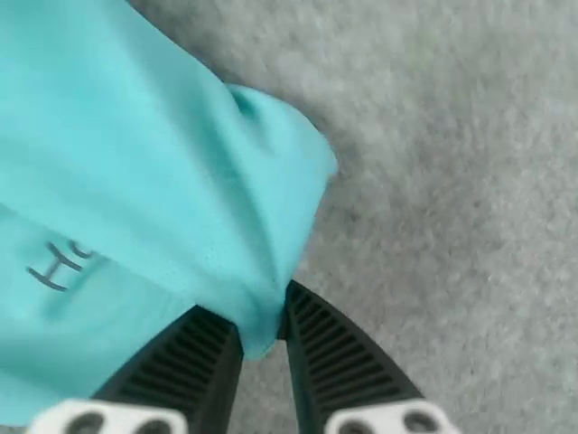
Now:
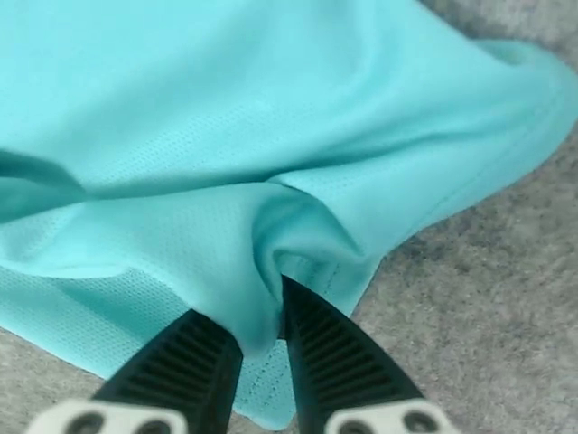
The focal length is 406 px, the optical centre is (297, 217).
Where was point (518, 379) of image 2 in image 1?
hidden
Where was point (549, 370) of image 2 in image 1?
hidden
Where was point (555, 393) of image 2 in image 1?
hidden
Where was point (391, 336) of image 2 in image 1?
hidden
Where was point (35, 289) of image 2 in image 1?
out of view
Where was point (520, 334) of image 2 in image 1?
hidden
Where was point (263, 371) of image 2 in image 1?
hidden
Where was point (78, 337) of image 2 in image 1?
out of view
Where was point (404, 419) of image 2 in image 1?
on the gripper
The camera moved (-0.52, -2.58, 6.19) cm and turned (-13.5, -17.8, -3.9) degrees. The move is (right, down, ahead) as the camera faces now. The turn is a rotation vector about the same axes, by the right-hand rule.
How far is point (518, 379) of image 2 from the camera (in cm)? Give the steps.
Same point in image 1: hidden, so can't triangulate
Estimated depth ≈ 16.4 cm
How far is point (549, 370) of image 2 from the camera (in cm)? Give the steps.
Same point in image 1: hidden, so can't triangulate
Estimated depth ≈ 16.2 cm
